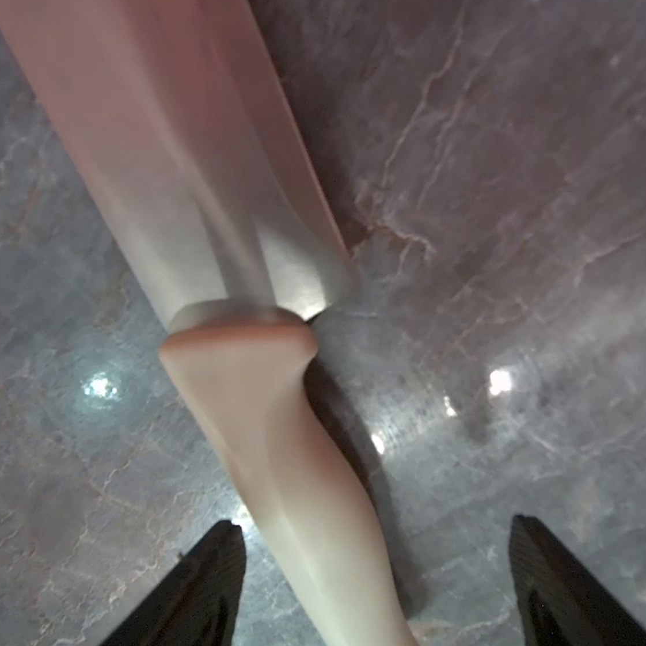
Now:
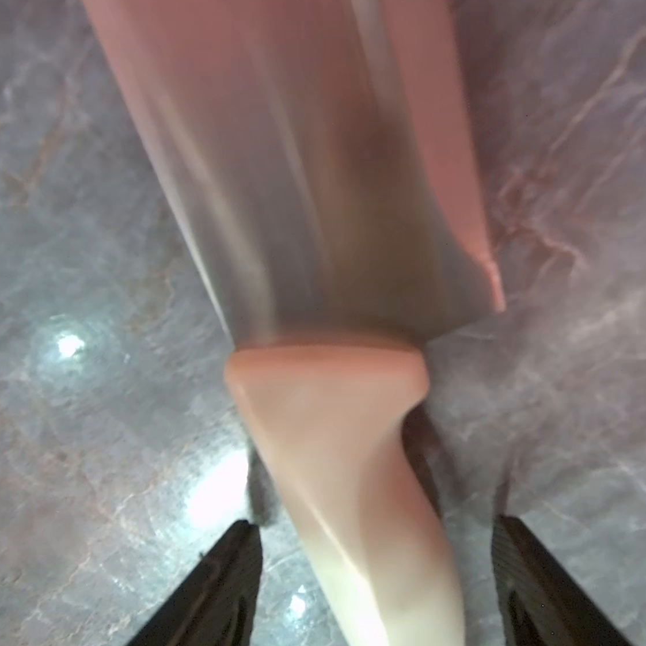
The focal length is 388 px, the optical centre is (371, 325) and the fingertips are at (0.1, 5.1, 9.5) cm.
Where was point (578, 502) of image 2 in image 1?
[482, 454]
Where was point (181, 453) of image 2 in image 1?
[149, 430]
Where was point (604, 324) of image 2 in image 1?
[461, 296]
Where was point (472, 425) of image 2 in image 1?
[375, 390]
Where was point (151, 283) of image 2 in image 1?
[111, 293]
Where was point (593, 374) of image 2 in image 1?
[464, 339]
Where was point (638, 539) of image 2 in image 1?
[544, 487]
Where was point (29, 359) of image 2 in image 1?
[28, 360]
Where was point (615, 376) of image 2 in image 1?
[482, 340]
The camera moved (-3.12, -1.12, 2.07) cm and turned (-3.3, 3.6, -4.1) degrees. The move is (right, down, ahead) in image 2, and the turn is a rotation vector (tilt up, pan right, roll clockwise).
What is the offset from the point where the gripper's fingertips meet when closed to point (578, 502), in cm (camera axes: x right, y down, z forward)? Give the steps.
Match in image 1: (482, 454)
Lens distortion: small
Without the rotation = (482, 454) rotated by (3.3, -3.6, 4.1) degrees = (446, 434)
Disparity in x = 446 - 578 = -132 px
Pixels from centre = 446 - 371 = 75 px
Depth = (focal length × move right - pixels from centre × move ahead) / disparity = (388 × (-3.12) - 75 × 2.07) / (-132) = (-1210.56 - 155.25) / (-132) = -1365.81 / (-132) = 10.3 cm
Right of the camera ≈ 5.5 cm
Down from the camera ≈ 4.4 cm
From the fingertips = (right, down, depth) - fingertips = (5.5, 4.4, 10.3) - (0.1, 5.1, 9.5) = (5.4, -0.7, 0.8) cm
Between the fingers? no
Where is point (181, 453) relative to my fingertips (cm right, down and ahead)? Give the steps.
Match in image 1: (149, 430)
Lens distortion: small
Without the rotation = (149, 430) rotated by (3.3, -3.6, 4.1) degrees = (112, 393)
Disparity in x = 112 - 181 = -69 px
Pixels from centre = 112 - 371 = -259 px
Depth = (focal length × move right - pixels from centre × move ahead) / disparity = (388 × (-3.12) - (-259) × 2.07) / (-69) = (-1210.56 - (-536.13)) / (-69) = -674.43 / (-69) = 9.8 cm
Right of the camera ≈ -4.8 cm
Down from the camera ≈ 3.0 cm
From the fingertips = (right, down, depth) - fingertips = (-4.8, 3.0, 9.8) - (0.1, 5.1, 9.5) = (-4.9, -2.1, 0.3) cm
Between the fingers? maybe
